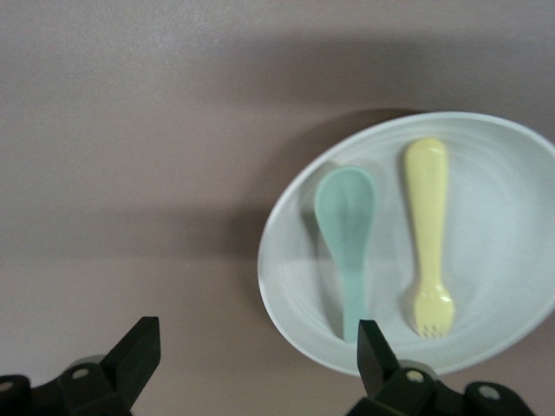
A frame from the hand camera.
**Question:** Were the spoon at [345, 192] dragged directly away from the gripper, would it drift right or left in this view?
**Answer:** right

**Question:** If horizontal pixel positions are counted from the image's right edge, is the fork at [427, 153]'s value larger or smaller than the gripper's?
**Answer:** smaller

**Question:** Suppose the fork at [427, 153] is slid to the right in the camera's view while the gripper stays still. Relative to the gripper, is the fork at [427, 153] moving toward it or away from it?
**Answer:** away from it

